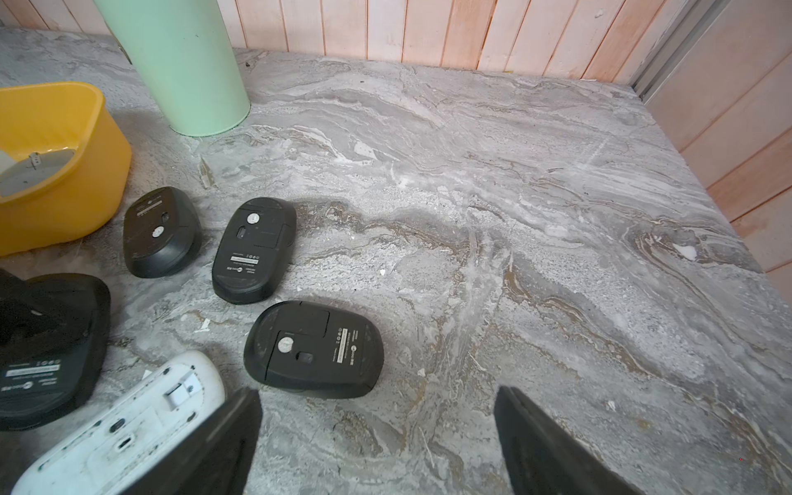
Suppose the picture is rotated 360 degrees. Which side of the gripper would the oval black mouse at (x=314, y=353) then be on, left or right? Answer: Left.
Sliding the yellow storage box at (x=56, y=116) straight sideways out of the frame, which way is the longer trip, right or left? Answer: Right.
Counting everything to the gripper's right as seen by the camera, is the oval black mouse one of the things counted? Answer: No.
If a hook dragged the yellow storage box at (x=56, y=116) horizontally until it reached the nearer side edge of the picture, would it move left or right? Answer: Left.
